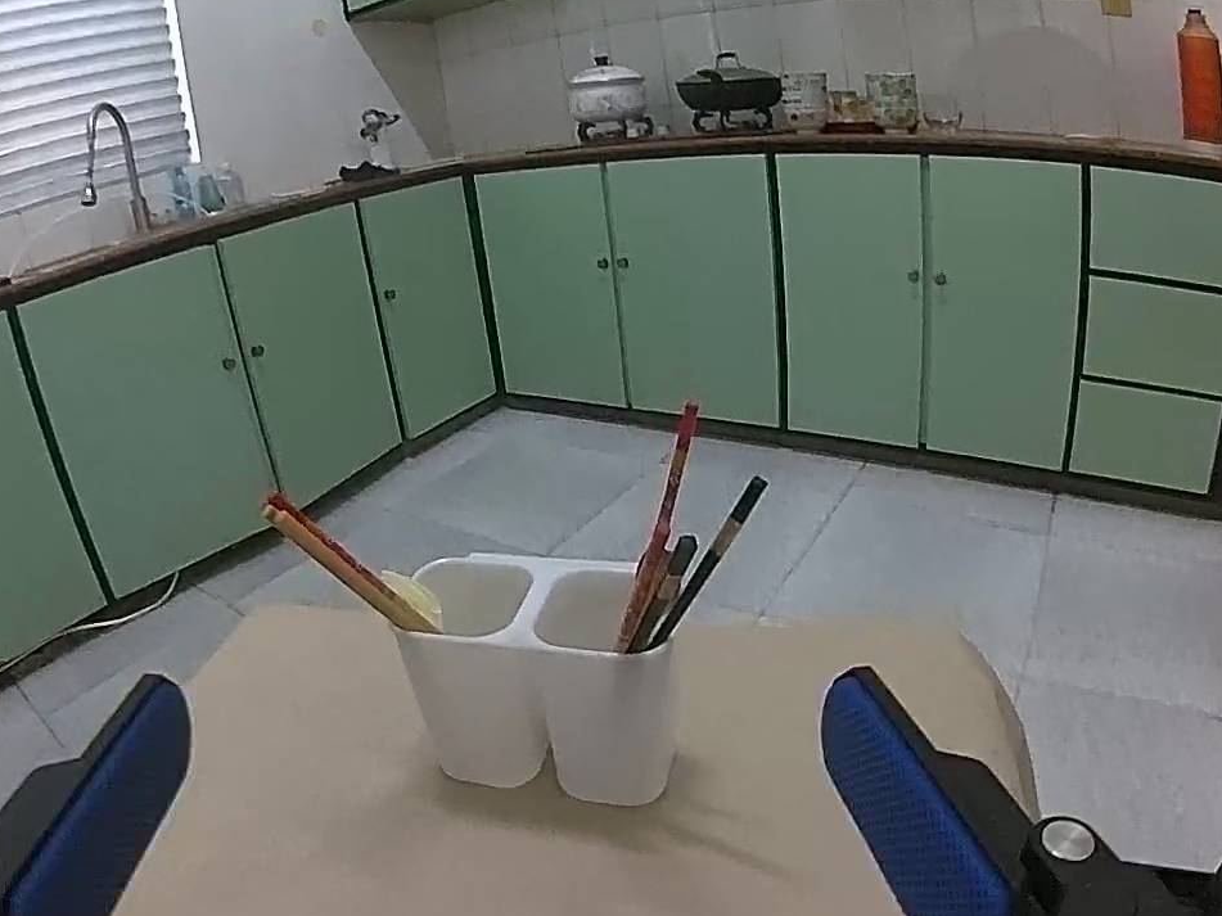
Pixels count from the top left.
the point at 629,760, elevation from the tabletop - 40 mm
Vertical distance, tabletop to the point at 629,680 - 102 mm
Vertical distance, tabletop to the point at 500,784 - 0 mm
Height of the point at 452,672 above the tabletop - 97 mm
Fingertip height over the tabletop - 270 mm
